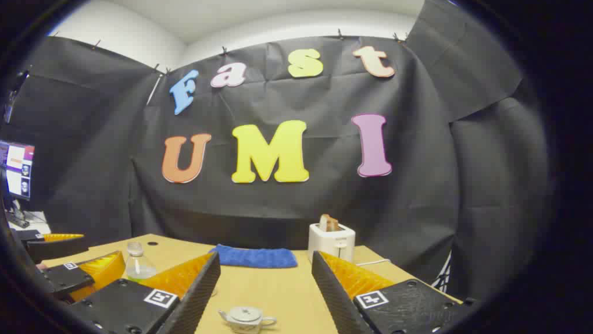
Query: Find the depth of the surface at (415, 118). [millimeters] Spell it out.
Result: seven hundred fifty-one millimetres
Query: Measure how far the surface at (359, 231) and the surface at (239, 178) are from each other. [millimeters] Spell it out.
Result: six hundred twenty-eight millimetres
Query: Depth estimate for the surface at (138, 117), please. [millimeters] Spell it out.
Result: nine hundred fifty millimetres
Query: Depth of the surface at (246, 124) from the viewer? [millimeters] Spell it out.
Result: nine hundred four millimetres
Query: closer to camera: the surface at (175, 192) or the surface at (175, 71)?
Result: the surface at (175, 192)
